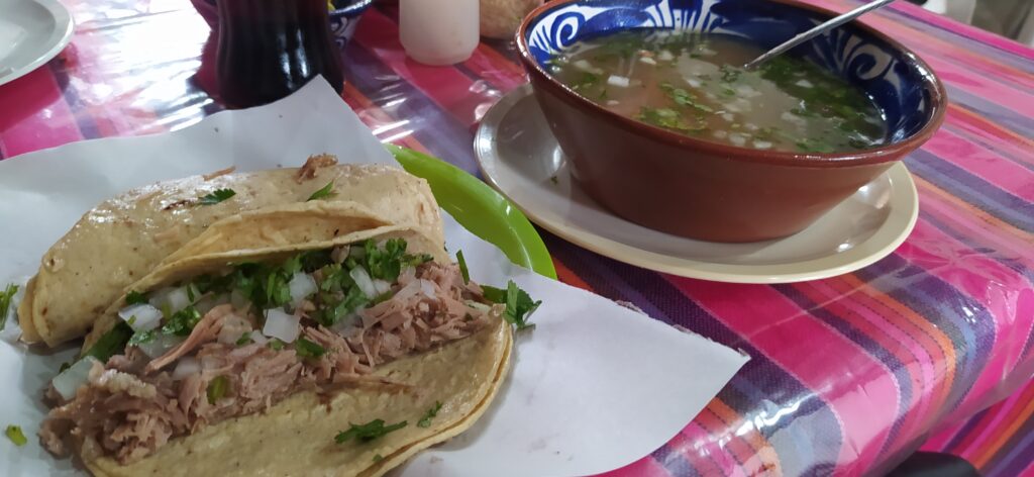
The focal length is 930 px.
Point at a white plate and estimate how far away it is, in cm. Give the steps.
Position in the image: (641, 247)
Edge pixels: (483, 169), (890, 253)
Apparent size = √((890 − 483)² + (253 − 169)²) = 416 px
Real size ≈ 16.3 cm
Depth = focal length × real size ÷ apparent size = 930 × 16.3 ÷ 416 = 36.4 cm
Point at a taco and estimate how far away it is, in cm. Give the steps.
Position in the image: (189, 217)
Edge pixels: (28, 286), (422, 180)
Apparent size = √((422 − 28)² + (286 − 180)²) = 408 px
Real size ≈ 14.0 cm
Depth = focal length × real size ÷ apparent size = 930 × 14.0 ÷ 408 = 31.9 cm
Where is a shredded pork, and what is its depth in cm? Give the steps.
Position in the image: (254, 372)
Edge pixels: (40, 434), (478, 297)
Apparent size = √((478 − 40)² + (434 − 297)²) = 459 px
Real size ≈ 14.8 cm
Depth = focal length × real size ÷ apparent size = 930 × 14.8 ÷ 459 = 30.0 cm
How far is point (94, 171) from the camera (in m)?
0.350
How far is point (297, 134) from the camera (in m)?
0.386
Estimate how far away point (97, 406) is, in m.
0.275
